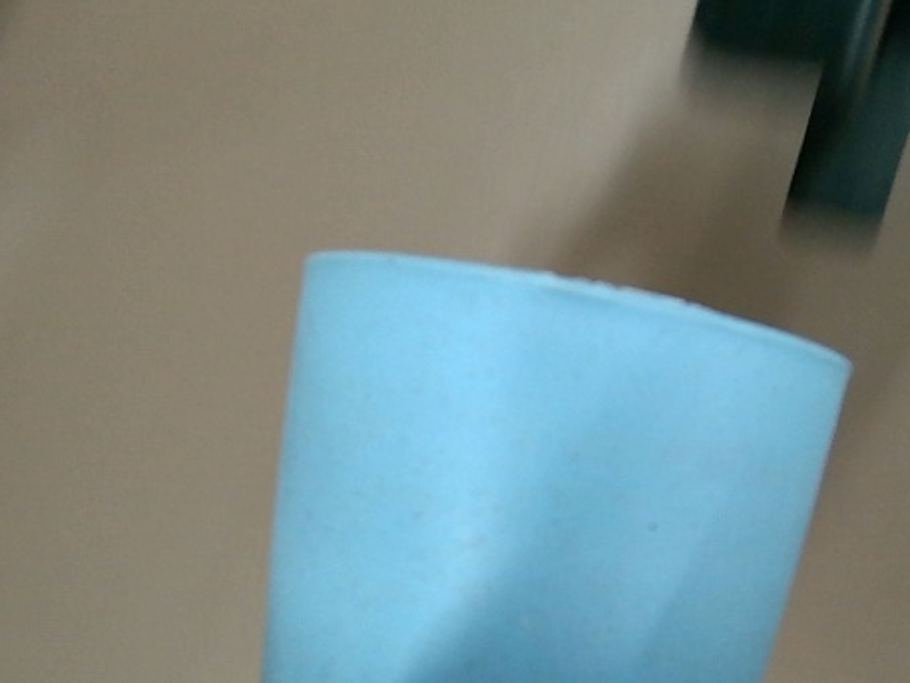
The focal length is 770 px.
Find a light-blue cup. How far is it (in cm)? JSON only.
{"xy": [548, 486], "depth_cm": 7.9}
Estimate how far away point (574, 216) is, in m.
0.463
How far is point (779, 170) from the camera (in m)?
0.465
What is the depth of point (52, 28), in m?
0.467
